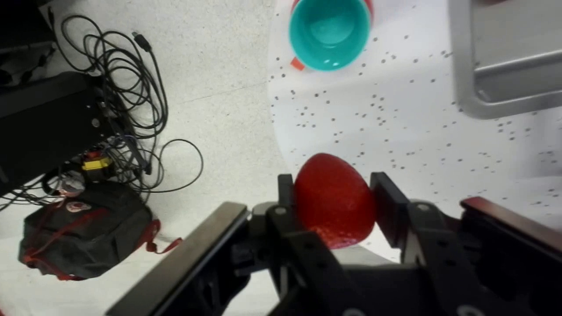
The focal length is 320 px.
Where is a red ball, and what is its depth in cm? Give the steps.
Location: (334, 201)
Edges: (301, 169), (367, 235)
Size in pixels = sqrt((367 - 301)**2 + (235 - 169)**2) = 93 px
True size ~ 4.7 cm
Distance from the camera = focal length * true size / size in pixels = 320 * 4.7 / 93 = 16.2 cm
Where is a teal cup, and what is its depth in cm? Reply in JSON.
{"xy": [330, 22], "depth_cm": 25.2}
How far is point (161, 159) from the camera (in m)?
1.043
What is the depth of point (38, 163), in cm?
78.8
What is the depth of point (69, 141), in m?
0.850
